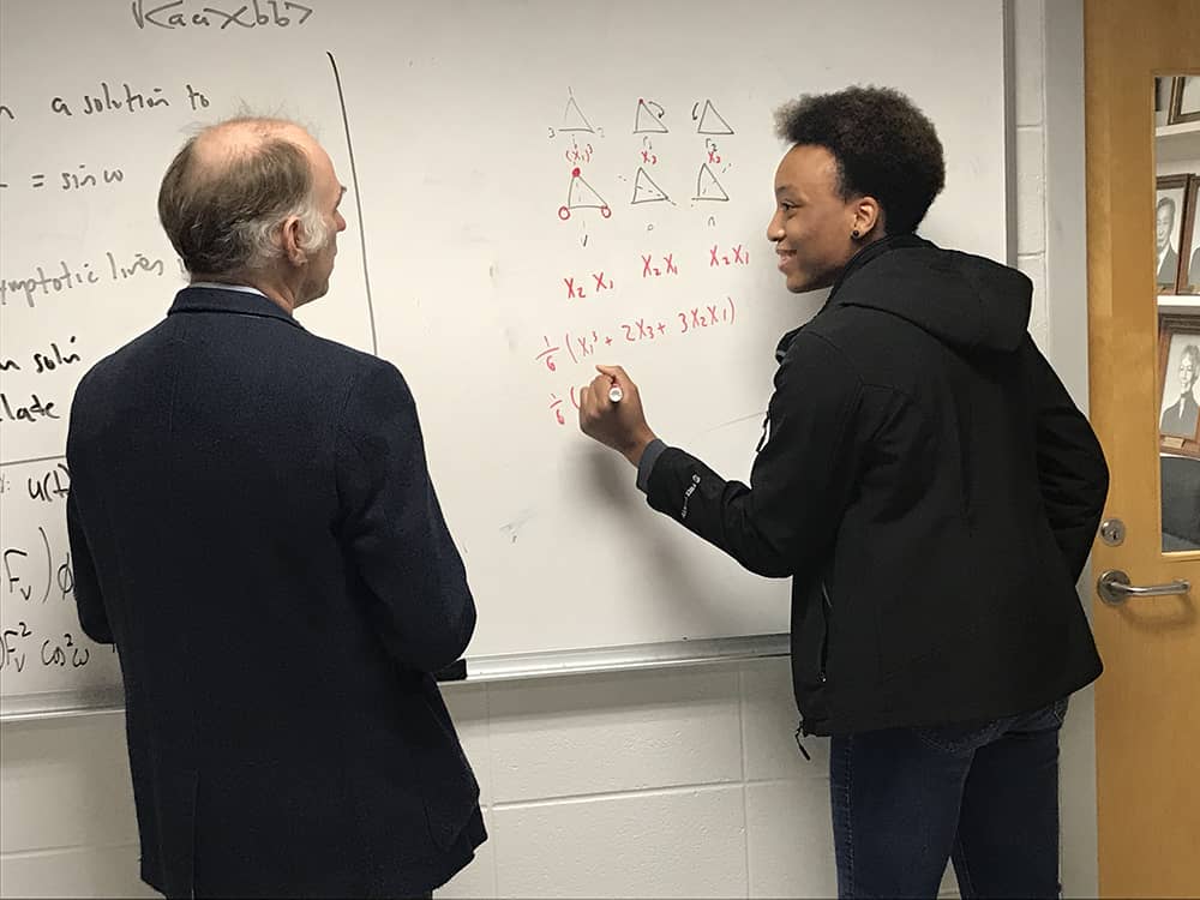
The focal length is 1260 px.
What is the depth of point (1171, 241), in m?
2.05
